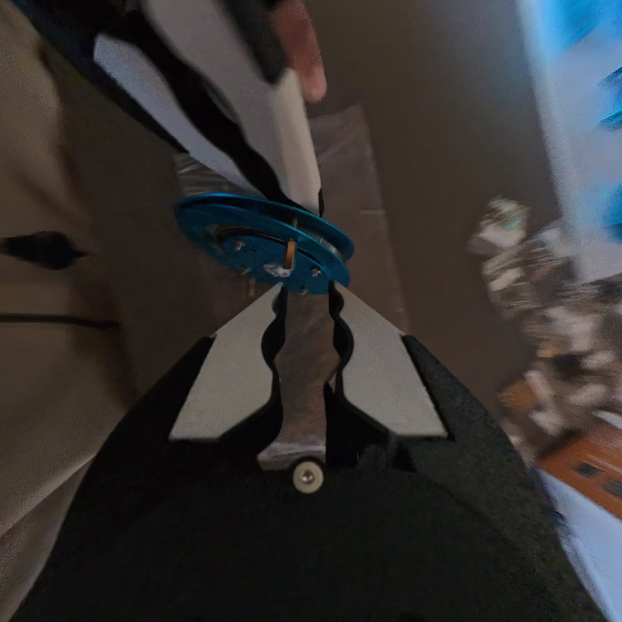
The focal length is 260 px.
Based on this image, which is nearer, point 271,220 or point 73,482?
point 271,220

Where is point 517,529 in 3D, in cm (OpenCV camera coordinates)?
(3.8, 4.0, 4.8)

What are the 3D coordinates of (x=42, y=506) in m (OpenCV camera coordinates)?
(-0.193, 0.141, 0.188)

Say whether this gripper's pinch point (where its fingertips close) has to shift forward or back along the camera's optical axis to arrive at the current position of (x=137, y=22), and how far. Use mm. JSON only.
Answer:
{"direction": "back", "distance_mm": 65}

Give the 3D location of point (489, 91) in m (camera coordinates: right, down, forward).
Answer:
(0.169, -0.209, 0.248)

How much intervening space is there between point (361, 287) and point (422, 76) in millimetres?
205

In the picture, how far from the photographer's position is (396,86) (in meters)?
0.243

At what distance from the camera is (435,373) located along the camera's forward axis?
0.079 meters

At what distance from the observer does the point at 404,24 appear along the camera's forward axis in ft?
0.787

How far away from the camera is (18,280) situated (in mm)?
195

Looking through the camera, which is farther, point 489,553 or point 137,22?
point 137,22

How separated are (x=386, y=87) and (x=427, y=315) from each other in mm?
217

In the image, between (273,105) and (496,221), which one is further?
(496,221)

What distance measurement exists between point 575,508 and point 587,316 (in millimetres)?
183

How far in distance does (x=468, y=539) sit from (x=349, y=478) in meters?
0.021

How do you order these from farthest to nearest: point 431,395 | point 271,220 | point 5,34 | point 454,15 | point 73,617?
point 454,15 → point 5,34 → point 271,220 → point 431,395 → point 73,617

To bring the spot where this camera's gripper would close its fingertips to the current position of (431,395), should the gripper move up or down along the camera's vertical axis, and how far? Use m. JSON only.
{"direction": "down", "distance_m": 0.039}

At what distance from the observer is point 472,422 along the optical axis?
0.215 ft

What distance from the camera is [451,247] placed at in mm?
254

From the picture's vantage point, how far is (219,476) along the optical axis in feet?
0.179

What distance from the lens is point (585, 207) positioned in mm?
258

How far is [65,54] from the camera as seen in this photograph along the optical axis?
10.0 cm

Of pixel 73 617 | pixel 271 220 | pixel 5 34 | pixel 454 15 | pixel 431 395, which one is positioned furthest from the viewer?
pixel 454 15

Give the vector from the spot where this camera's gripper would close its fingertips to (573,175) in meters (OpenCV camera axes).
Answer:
(0.258, -0.118, 0.103)

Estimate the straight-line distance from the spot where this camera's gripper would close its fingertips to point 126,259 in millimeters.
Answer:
187

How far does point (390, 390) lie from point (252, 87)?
10.6 centimetres
